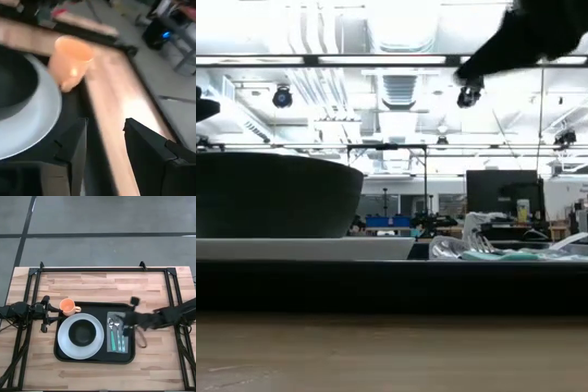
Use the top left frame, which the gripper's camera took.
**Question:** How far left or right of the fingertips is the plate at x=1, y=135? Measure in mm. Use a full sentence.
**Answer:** The horizontal offset in the image from the tool tip to the plate at x=1, y=135 is 149 millimeters to the left.

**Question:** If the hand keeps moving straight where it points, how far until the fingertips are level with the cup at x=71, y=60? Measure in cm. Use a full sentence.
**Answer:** Only counting the approach direction, the cup at x=71, y=60 is forward of the fingertip plane by 26.2 centimeters.

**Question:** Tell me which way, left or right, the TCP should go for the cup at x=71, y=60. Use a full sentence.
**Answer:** To line up with the cup at x=71, y=60, the gripper must shift left.

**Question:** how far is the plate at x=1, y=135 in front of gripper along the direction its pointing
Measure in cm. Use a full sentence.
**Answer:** In the pointing direction, the distance still to close between the jaws and the plate at x=1, y=135 is 13.8 centimeters.

